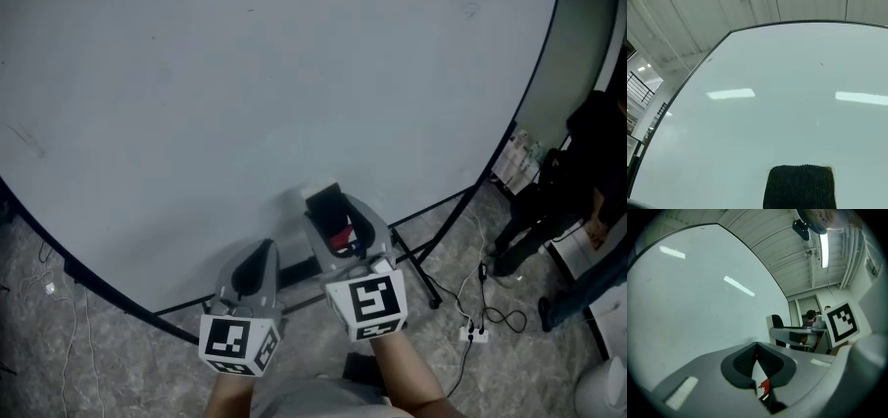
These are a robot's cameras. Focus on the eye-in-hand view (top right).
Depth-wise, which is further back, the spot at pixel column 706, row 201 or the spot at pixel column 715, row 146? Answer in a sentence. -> When the spot at pixel column 706, row 201 and the spot at pixel column 715, row 146 are compared by camera distance, the farther is the spot at pixel column 715, row 146.
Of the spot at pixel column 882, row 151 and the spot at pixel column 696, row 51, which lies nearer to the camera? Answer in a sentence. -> Looking at the spot at pixel column 882, row 151 and the spot at pixel column 696, row 51, what sits nearer the lens is the spot at pixel column 882, row 151.
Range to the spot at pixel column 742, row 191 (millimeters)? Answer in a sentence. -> By my estimate, the spot at pixel column 742, row 191 is 179 mm from the camera.
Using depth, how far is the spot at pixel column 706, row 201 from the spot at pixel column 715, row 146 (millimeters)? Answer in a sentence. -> The Euclidean distance from the spot at pixel column 706, row 201 to the spot at pixel column 715, row 146 measures 93 mm.
